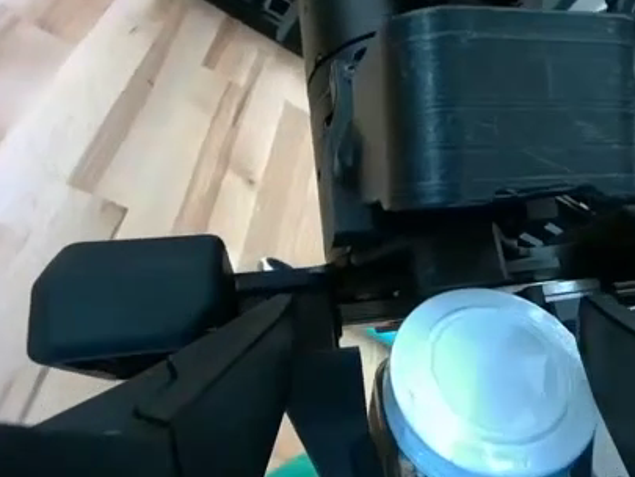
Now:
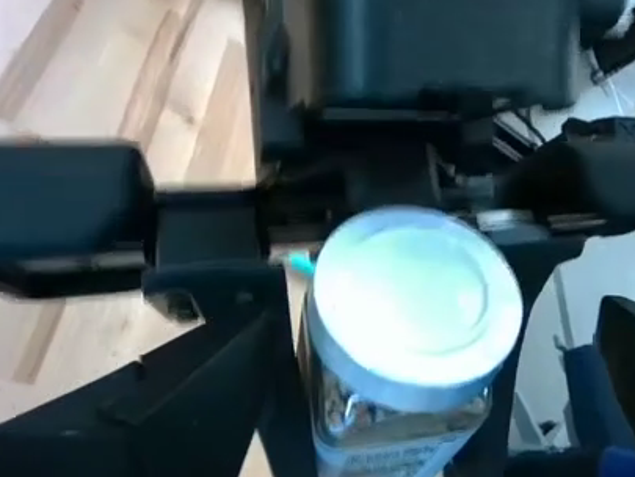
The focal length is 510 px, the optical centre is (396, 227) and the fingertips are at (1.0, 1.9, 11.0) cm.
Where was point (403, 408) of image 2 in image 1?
out of view
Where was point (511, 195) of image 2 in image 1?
[576, 263]
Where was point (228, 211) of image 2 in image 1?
[303, 295]
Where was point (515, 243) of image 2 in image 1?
[581, 315]
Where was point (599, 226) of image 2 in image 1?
out of view
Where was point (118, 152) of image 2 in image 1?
[203, 244]
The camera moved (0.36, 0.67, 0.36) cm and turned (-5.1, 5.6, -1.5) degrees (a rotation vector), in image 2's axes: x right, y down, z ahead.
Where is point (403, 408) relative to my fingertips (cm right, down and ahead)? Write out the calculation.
Same point in image 1: out of view, so can't triangulate
Depth by eye ≈ 9.4 cm
Right of the camera = (x - centre x) · depth / focal length = (403 - 396) · 9.4 / 510 = 0.1 cm
Down from the camera = (y - centre y) · depth / focal length = (408 - 227) · 9.4 / 510 = 3.3 cm
Offset = (right, down, depth) - fingertips = (0.1, 3.3, 9.4) - (1.0, 1.9, 11.0) = (-0.9, 1.4, -1.6) cm
Would the fingertips close on that exact spot? yes
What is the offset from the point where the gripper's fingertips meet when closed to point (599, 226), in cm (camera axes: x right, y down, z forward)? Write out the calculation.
Same point in image 1: out of view, so can't triangulate
Depth by eye ≈ 15.1 cm
Right of the camera = (x - centre x) · depth / focal length = (599 - 396) · 15.1 / 510 = 6.0 cm
Down from the camera = (y - centre y) · depth / focal length = (226 - 227) · 15.1 / 510 = 0.0 cm
Offset = (right, down, depth) - fingertips = (6.0, 0.0, 15.1) - (1.0, 1.9, 11.0) = (5.0, -1.9, 4.1) cm
Would the fingertips close on that exact spot? no
